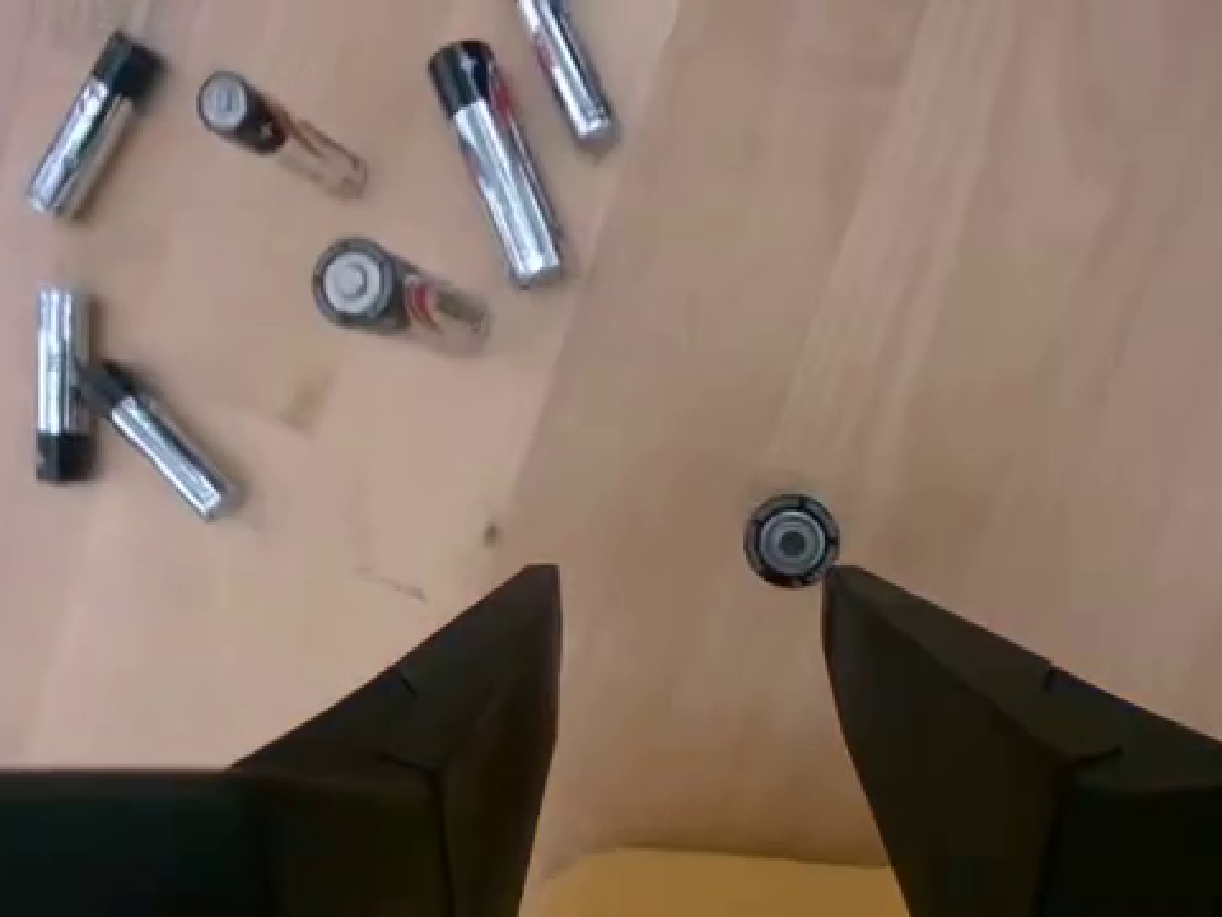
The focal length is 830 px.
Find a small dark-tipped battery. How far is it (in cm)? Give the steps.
Position in the image: (64, 436)
Edge pixels: (64, 289), (64, 482)
Apparent span = 482 - 289 = 193 px
True span ≈ 4.3 cm
Depth = focal length × true span / apparent span = 830 × 4.3 / 193 = 18.5 cm
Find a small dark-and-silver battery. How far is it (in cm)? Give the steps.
Position in the image: (380, 296)
Edge pixels: (393, 335), (410, 266)
Apparent span = √((410 - 393)² + (335 - 266)²) = 71 px
True span ≈ 1.2 cm
Depth = focal length × true span / apparent span = 830 × 1.2 / 71 = 14.0 cm
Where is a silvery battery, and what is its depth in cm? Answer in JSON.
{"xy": [472, 87], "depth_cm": 16.2}
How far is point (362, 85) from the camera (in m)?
0.177
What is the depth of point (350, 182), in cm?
17.2
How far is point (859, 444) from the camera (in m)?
0.167
